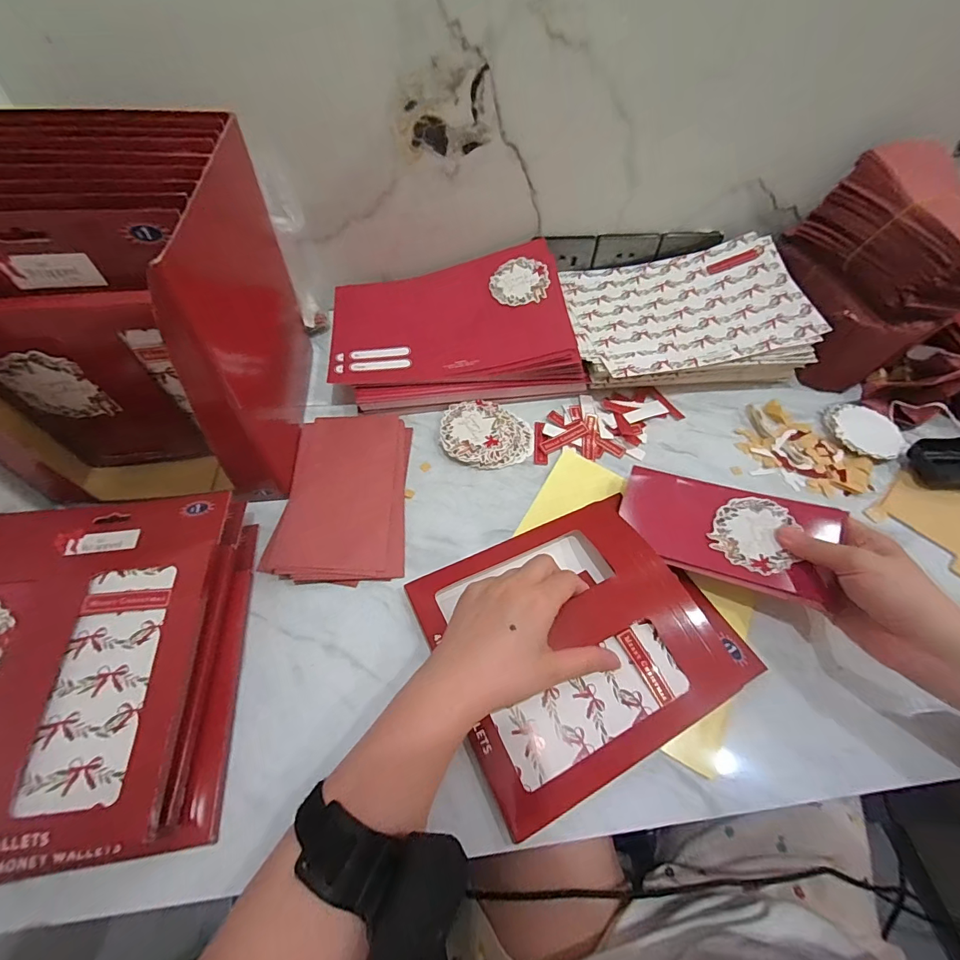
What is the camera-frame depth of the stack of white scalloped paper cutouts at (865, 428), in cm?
49.9
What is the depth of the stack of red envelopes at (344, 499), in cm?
43.7
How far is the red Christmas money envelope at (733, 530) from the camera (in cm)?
39.4
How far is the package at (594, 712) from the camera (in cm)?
36.5
